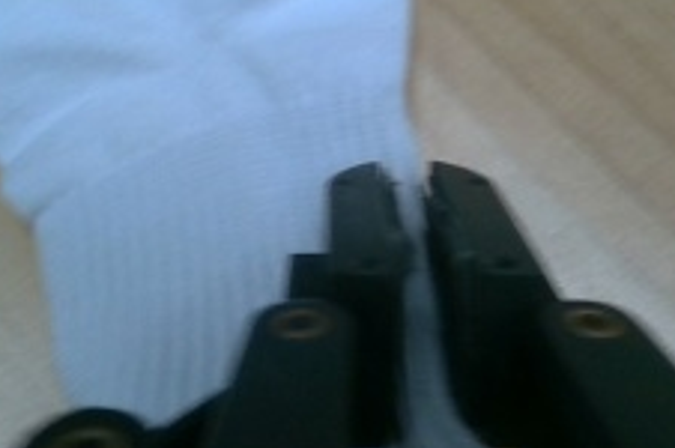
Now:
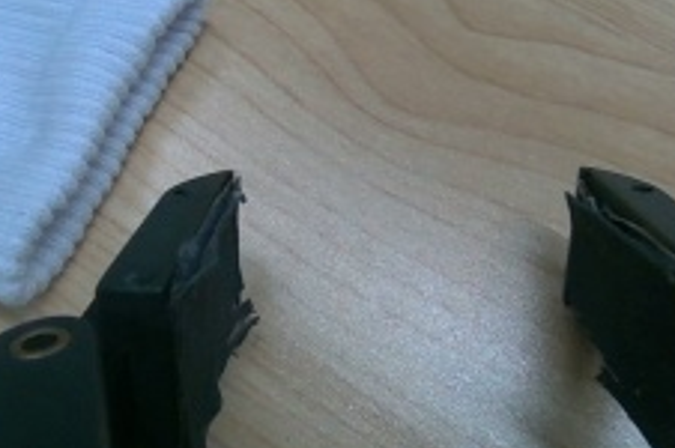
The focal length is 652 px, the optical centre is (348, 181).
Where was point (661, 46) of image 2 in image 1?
out of view
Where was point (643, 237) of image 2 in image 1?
on the gripper
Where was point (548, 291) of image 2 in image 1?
moved
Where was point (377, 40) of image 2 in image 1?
out of view
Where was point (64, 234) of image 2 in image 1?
out of view
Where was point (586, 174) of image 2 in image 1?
on the gripper
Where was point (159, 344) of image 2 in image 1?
on the gripper
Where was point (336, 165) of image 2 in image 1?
out of view
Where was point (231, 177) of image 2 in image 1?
on the gripper
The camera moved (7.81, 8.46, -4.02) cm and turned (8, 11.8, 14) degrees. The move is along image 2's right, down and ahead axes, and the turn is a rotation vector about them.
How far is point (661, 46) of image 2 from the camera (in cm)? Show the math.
Match in image 1: out of view, so can't triangulate
Estimated depth ~ 13.2 cm
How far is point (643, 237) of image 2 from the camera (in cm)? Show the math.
Match in image 1: it moves with the camera, so can't triangulate
Estimated depth ~ 7.5 cm
